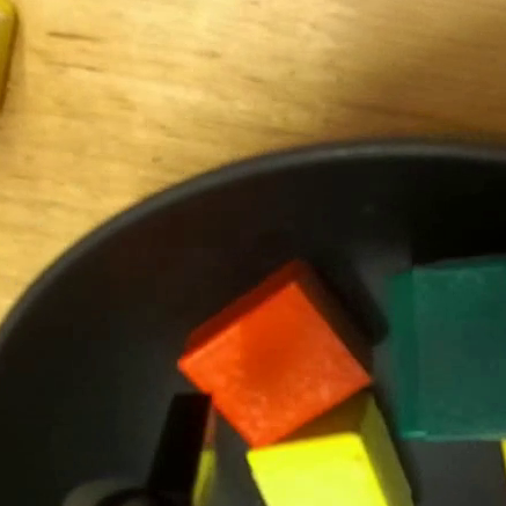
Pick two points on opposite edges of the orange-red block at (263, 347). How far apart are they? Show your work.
True size: about 2.9 cm
Edges: (233, 304), (314, 419)
Apparent size = sqrt((314 - 233)^2 + (419 - 304)^2) = 141 px
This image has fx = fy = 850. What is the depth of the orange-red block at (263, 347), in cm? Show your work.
Depth = focal length * true size / apparent size = 850 * 2.9 / 141 = 17.5 cm
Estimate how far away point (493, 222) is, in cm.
16.2
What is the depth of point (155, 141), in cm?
19.0
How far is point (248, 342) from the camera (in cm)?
17.1
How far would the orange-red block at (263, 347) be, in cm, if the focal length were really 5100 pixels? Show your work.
Depth = focal length * true size / apparent size = 5100 * 2.9 / 141 = 104.9 cm
